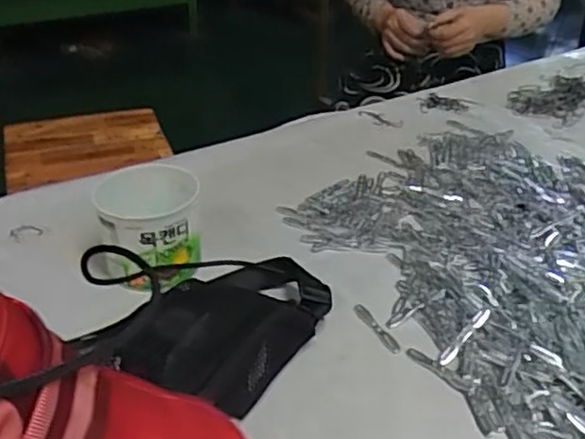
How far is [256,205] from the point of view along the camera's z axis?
0.783 m

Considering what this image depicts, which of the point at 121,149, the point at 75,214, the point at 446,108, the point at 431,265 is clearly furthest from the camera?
the point at 121,149

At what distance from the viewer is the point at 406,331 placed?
608 millimetres

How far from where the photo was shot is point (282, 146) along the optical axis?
936 millimetres

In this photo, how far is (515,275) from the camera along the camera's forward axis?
2.112 ft

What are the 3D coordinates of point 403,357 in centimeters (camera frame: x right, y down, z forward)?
(9.9, 12.3, 58.1)

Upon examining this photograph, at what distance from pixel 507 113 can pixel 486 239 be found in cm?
38.7

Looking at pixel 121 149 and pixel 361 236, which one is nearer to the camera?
pixel 361 236

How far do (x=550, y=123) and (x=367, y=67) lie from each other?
41.8 centimetres

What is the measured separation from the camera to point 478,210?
0.774 metres

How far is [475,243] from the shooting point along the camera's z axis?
71.1cm

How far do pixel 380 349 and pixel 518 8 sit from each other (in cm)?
86.2

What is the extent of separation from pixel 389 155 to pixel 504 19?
0.480 metres

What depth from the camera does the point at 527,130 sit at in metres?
0.979

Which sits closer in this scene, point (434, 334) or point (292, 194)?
point (434, 334)

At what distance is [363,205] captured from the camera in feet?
2.564

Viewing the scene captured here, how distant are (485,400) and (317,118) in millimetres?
576

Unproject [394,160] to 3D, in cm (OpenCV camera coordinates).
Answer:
(14.0, -8.0, 88.3)

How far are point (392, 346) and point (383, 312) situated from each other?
0.047 meters

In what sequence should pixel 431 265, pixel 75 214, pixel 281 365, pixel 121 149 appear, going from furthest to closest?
pixel 121 149
pixel 75 214
pixel 431 265
pixel 281 365

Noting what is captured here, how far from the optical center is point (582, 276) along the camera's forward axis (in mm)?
639

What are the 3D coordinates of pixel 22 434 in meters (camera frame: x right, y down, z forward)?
(-0.092, 0.073, 0.232)

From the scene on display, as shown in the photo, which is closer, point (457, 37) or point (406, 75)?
point (457, 37)
